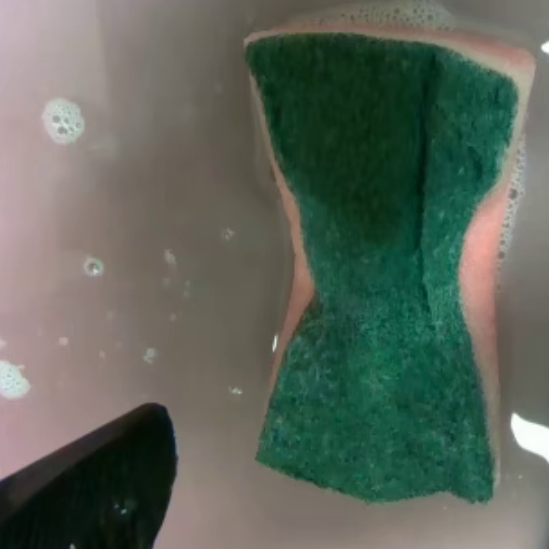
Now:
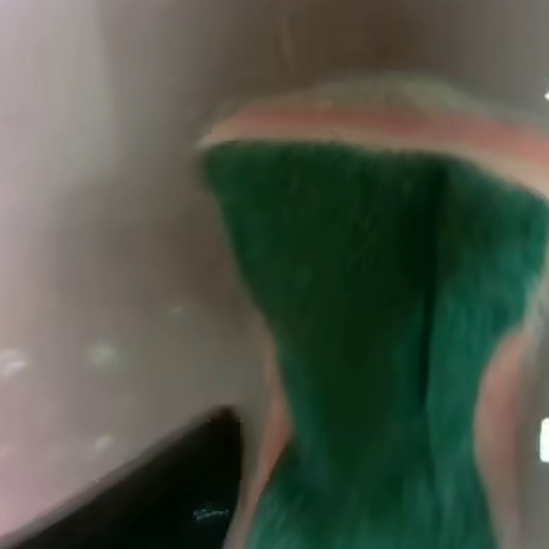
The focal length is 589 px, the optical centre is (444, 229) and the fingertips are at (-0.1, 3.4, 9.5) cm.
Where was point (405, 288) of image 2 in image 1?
[405, 143]
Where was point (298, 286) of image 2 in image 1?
[324, 146]
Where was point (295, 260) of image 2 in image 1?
[320, 125]
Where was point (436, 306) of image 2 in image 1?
[428, 158]
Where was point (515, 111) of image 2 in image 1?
[493, 31]
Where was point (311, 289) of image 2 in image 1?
[334, 148]
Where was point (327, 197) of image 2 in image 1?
[345, 73]
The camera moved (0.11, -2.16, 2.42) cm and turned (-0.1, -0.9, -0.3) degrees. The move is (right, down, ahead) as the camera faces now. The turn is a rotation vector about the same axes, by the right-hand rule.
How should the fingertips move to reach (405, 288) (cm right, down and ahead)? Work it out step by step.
Same point in image 1: (405, 143)
Lens distortion: small
Corrected for the turn = (405, 143) rotated by (0.1, 0.9, 0.3) degrees = (415, 142)
Shift in y = 142 - 288 = -146 px
Pixels from centre = 142 - 229 = -87 px
Depth = (focal length * move down - pixels from centre * move ahead) / shift = (589 * (-2.16) - (-87) * 2.42) / (-146) = (-1272.24 - (-210.54)) / (-146) = -1061.7 / (-146) = 7.3 cm
Right of the camera = (x - centre x) * depth / focal length = (405 - 444) * 7.3 / 589 = -0.5 cm
Down from the camera = (y - centre y) * depth / focal length = (288 - 229) * 7.3 / 589 = 0.7 cm
Offset = (right, down, depth) - fingertips = (-0.5, 0.7, 7.3) - (-0.1, 3.4, 9.5) = (-0.4, -2.7, -2.2) cm
Between the fingers? no
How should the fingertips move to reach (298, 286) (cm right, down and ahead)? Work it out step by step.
Same point in image 1: (324, 146)
Lens distortion: small
Corrected for the turn = (324, 146) rotated by (0.1, 0.9, 0.3) degrees = (334, 145)
Shift in y = 145 - 286 = -141 px
Pixels from centre = 145 - 229 = -84 px
Depth = (focal length * move down - pixels from centre * move ahead) / shift = (589 * (-2.16) - (-84) * 2.42) / (-141) = (-1272.24 - (-203.28)) / (-141) = -1068.96 / (-141) = 7.6 cm
Right of the camera = (x - centre x) * depth / focal length = (298 - 444) * 7.6 / 589 = -1.9 cm
Down from the camera = (y - centre y) * depth / focal length = (286 - 229) * 7.6 / 589 = 0.7 cm
Offset = (right, down, depth) - fingertips = (-1.9, 0.7, 7.6) - (-0.1, 3.4, 9.5) = (-1.8, -2.7, -1.9) cm
Between the fingers? no
